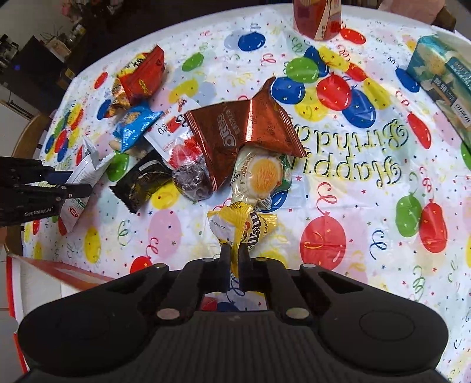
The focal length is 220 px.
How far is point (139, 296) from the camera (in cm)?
6.2
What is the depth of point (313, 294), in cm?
7.1
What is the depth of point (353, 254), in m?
0.18
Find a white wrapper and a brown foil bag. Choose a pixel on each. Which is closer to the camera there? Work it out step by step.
White wrapper: at (90, 169), depth ≈ 23.6 cm
Brown foil bag: at (221, 128), depth ≈ 18.8 cm
Comparison: 18.8 < 23.6
Answer: brown foil bag
